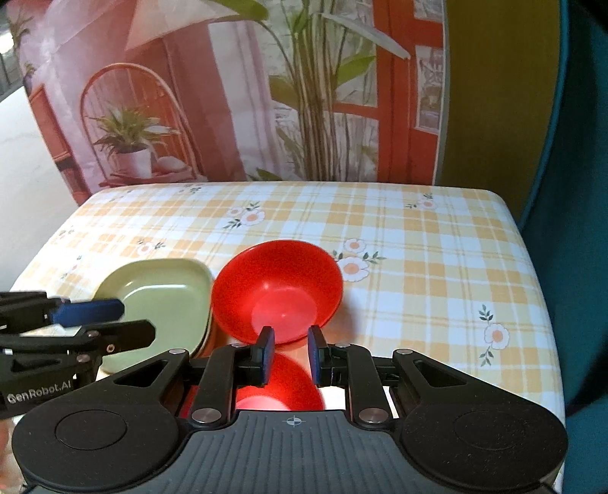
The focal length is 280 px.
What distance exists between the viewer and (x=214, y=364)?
0.260 feet

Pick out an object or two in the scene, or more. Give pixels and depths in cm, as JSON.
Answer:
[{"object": "green plate", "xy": [159, 300], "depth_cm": 31.4}, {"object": "table", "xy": [418, 266], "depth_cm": 29.7}]

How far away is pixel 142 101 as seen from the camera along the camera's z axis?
0.497 meters

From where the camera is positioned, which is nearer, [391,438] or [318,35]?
[391,438]

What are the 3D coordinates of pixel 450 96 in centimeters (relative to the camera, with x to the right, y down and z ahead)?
(24.6, -25.9, 32.9)

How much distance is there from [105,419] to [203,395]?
26 millimetres

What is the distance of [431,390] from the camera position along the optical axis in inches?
2.43

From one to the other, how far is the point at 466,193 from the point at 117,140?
806mm

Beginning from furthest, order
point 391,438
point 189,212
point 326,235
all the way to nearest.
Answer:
point 189,212 → point 326,235 → point 391,438

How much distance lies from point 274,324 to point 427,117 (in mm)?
385

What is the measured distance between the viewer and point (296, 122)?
460mm

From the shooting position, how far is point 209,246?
1.262 ft

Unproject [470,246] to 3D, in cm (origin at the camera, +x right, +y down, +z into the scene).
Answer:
(22.4, -2.3, 30.3)

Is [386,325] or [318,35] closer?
[386,325]

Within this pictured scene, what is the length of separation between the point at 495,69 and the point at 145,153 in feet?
2.492

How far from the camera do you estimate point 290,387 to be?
0.197 metres

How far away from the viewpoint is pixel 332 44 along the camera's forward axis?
33.3 centimetres

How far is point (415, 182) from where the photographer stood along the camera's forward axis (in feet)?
1.490
